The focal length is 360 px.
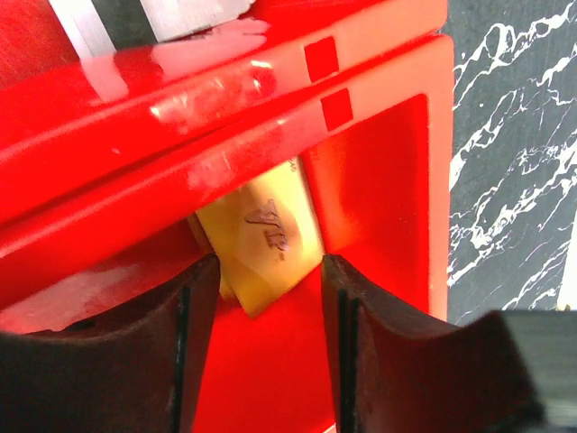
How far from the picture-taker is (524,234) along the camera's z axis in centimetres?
32.0

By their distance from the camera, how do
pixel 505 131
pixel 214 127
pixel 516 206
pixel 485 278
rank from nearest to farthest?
pixel 214 127
pixel 505 131
pixel 516 206
pixel 485 278

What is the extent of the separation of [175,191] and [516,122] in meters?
0.262

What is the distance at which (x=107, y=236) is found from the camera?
0.061 metres

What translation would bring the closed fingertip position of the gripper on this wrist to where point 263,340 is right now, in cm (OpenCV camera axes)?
(-0.3, 3.8, 1.1)

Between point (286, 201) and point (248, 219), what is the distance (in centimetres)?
1.9

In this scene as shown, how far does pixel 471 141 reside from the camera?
8.97 inches

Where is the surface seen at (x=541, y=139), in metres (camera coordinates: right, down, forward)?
(0.194, -0.062, 0.270)

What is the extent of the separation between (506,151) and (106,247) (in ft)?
0.897

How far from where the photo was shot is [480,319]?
0.137ft

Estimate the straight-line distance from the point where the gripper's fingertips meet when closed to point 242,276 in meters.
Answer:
0.022

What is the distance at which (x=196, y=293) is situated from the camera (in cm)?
11.1

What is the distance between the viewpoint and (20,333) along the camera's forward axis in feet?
0.432

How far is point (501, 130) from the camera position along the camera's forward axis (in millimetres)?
239

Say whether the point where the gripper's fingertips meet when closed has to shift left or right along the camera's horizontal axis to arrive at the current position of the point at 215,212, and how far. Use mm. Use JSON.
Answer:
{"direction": "left", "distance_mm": 22}

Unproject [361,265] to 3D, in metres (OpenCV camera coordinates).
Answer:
(0.032, 0.021, 0.160)

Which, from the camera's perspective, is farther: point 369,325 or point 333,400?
point 333,400

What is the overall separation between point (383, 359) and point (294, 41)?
0.063 metres

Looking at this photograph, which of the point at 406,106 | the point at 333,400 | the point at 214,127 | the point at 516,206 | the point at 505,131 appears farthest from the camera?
the point at 516,206

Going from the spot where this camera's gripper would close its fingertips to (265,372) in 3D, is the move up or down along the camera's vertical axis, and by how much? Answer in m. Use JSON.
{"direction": "down", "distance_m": 0.046}

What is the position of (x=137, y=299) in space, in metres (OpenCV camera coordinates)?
(-0.041, 0.022, 0.095)

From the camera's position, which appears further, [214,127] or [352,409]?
[352,409]

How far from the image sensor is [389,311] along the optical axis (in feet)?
0.275

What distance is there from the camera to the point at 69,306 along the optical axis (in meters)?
0.138

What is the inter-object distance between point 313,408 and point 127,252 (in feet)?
0.307

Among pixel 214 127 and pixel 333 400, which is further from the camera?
pixel 333 400

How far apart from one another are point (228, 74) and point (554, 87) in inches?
11.20
